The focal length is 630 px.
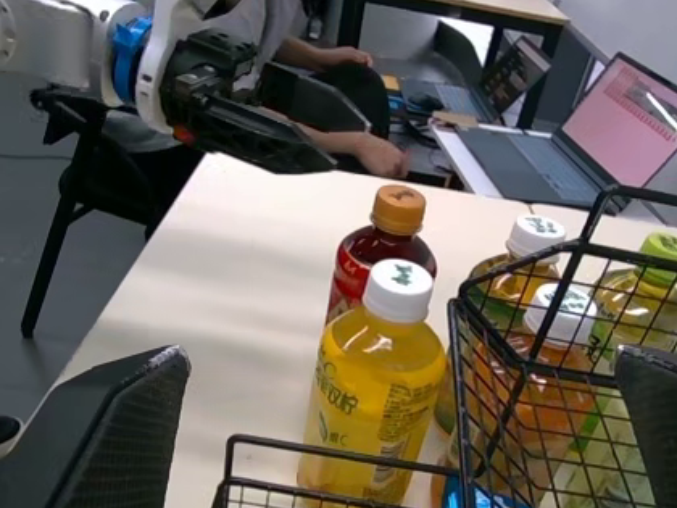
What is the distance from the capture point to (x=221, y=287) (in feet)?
1.777

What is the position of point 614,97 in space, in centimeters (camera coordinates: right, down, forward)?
(53.3, -30.0, 121.8)

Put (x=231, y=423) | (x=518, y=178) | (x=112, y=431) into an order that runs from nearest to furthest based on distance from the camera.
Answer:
(x=112, y=431)
(x=231, y=423)
(x=518, y=178)

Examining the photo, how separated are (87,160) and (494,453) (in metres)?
1.015

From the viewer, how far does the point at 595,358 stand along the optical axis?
0.976 feet

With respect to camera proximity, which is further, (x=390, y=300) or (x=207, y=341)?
(x=207, y=341)

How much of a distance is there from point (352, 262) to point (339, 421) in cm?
9.8

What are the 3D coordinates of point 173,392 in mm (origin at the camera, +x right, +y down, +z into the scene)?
(-25, 21, 94)

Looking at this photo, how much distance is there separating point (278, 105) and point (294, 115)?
0.50 inches

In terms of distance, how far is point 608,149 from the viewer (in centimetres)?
117.7

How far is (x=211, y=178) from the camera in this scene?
714 millimetres

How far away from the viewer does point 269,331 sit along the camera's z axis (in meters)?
0.498

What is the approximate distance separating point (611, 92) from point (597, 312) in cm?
107.4

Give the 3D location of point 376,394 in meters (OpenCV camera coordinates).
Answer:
(0.018, 0.068, 0.297)

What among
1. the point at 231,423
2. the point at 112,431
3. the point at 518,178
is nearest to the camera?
the point at 112,431

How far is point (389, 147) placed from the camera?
1.075 metres

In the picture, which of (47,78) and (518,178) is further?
(518,178)

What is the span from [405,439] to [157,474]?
9.53 inches

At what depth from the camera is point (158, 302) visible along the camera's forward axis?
51.4 centimetres

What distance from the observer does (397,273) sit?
11.87 inches

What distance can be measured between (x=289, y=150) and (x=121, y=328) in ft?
0.740

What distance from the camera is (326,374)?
0.312 m

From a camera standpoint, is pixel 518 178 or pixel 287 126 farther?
pixel 518 178
